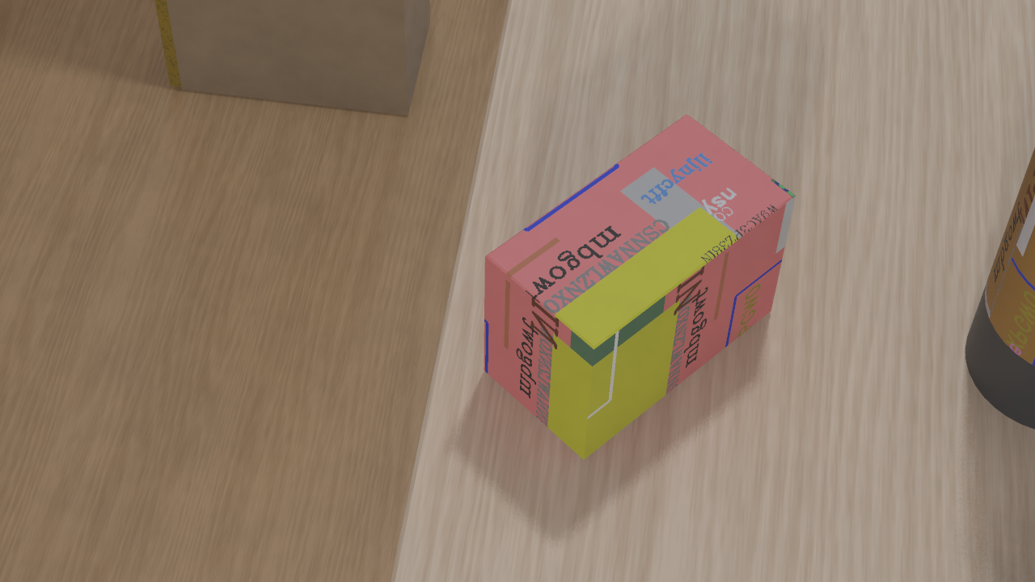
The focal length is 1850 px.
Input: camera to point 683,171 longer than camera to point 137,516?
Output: No
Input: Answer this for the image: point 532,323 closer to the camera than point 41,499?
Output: Yes
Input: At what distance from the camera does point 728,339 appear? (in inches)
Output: 32 inches, roughly.
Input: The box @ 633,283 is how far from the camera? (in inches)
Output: 29 inches from the camera.
